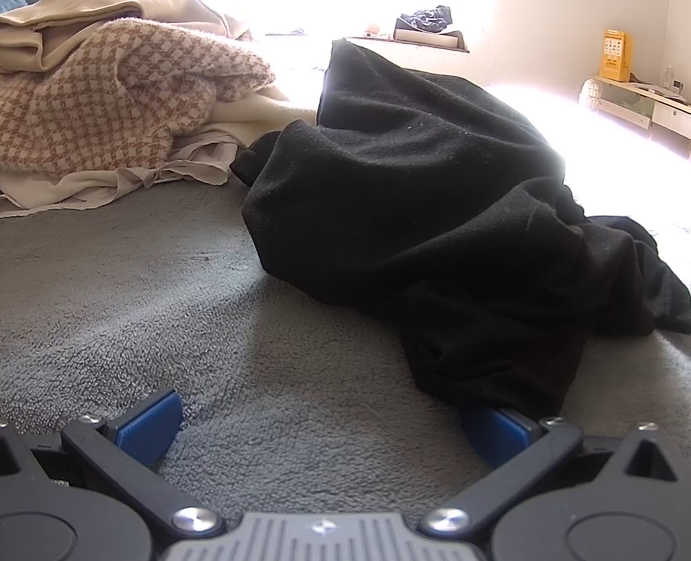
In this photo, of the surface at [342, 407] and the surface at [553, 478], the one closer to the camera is the surface at [553, 478].
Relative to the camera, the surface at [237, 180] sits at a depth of 31 centimeters.
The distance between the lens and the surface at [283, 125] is 35 centimeters.
